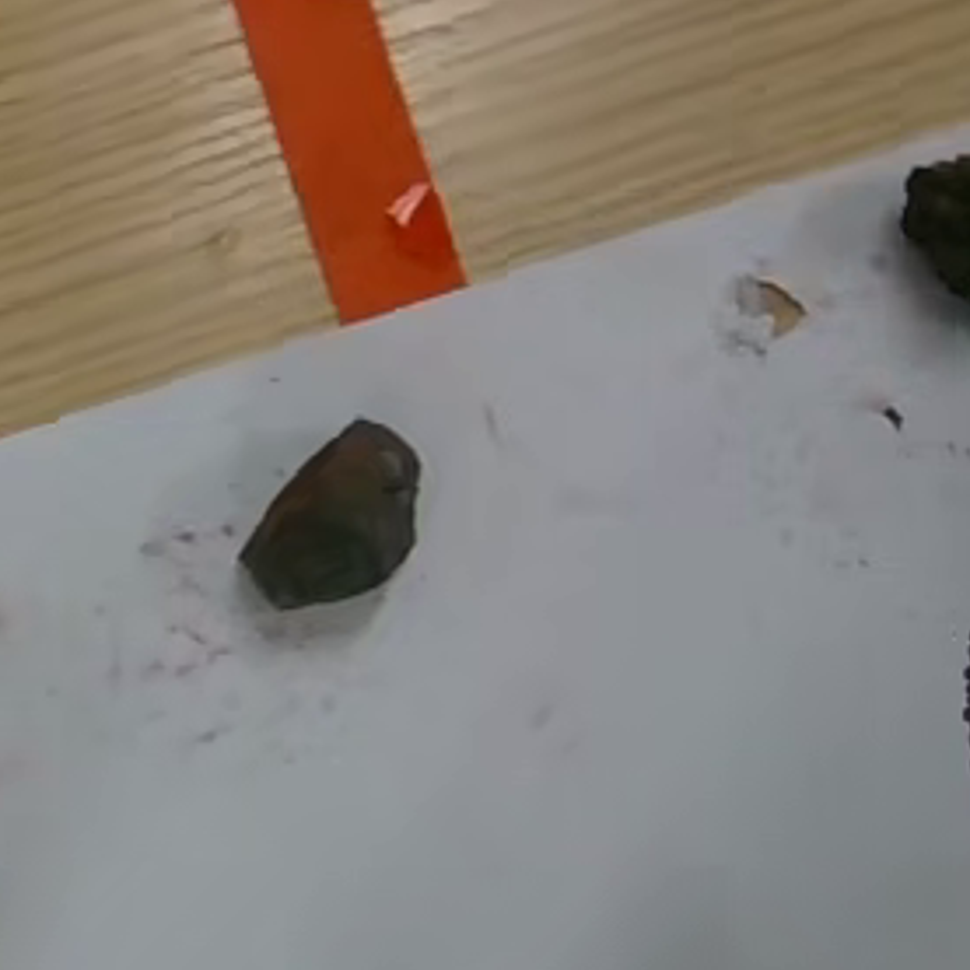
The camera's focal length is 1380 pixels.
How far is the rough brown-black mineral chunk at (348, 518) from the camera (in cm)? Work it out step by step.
Physical size: about 2.9 cm
Opposite edges: (267, 600), (416, 451)
Size in pixels = sqrt((416 - 267)^2 + (600 - 451)^2) = 211 px
Distance = focal length * physical size / size in pixels = 1380 * 2.9 / 211 = 19.0 cm
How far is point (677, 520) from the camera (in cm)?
20.4
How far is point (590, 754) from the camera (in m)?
0.204
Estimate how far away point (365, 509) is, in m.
0.186
